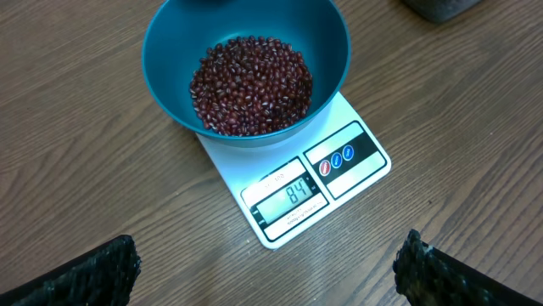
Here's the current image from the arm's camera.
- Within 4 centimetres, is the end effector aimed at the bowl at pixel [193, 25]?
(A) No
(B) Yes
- A
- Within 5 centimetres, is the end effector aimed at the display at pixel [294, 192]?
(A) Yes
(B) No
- B
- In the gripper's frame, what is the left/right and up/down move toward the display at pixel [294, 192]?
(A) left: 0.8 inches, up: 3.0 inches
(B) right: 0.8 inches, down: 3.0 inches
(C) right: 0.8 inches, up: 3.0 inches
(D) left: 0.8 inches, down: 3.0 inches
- B
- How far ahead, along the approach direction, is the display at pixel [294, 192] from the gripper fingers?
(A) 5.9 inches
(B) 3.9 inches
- A
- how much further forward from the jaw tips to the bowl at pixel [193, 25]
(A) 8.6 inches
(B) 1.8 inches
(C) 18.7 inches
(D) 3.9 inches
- A
